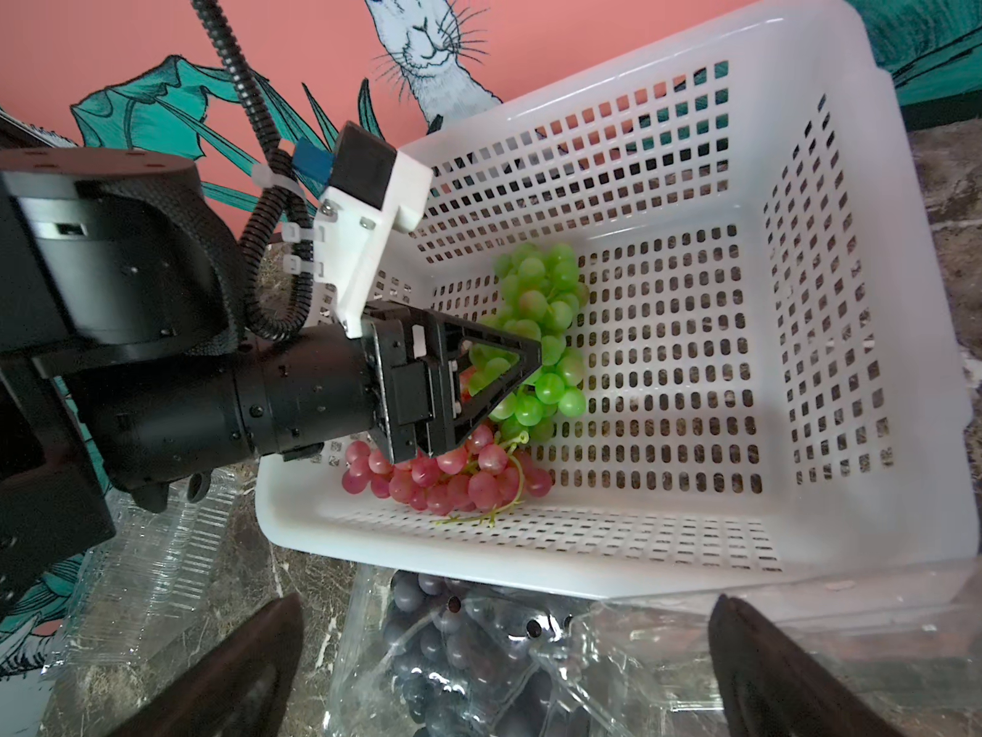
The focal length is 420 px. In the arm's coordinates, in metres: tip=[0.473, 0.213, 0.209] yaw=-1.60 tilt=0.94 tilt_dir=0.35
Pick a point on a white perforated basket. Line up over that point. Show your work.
White perforated basket: pixel (619, 552)
Going straight down, the gripper lands at: (600, 596)
Offset right in the picture ≈ 0.007 m
Offset up in the picture ≈ 0.015 m
Picture right, in the arm's axes = (cos(yaw), sin(yaw)) = (cos(-1.60), sin(-1.60)) = (-0.029, -1.000)
Picture up, in the arm's axes = (-sin(yaw), cos(yaw)) = (1.000, -0.029)
Move = offset right * picture right + offset up * picture up = 0.007 * (-0.029, -1.000) + 0.015 * (1.000, -0.029) = (0.015, -0.007) m
Target = tip + move = (0.473, 0.213) + (0.015, -0.007) = (0.488, 0.206) m
Length of the move = sqrt(0.015^2 + (-0.007)^2) = 0.017 m
Lined up before moving (within 0.02 m)? 0.017 < 0.02, so yes
